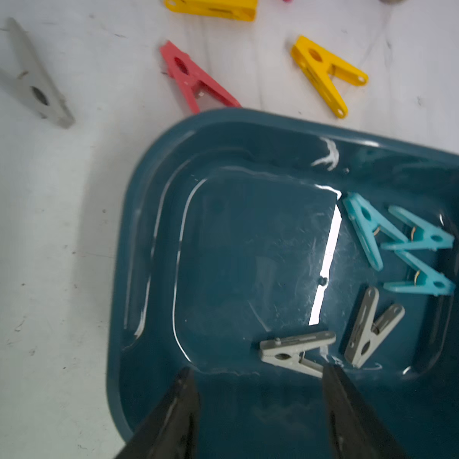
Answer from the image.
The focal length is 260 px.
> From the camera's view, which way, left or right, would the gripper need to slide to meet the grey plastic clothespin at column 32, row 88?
left
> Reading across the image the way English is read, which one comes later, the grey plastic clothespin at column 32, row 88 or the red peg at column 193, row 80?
the red peg
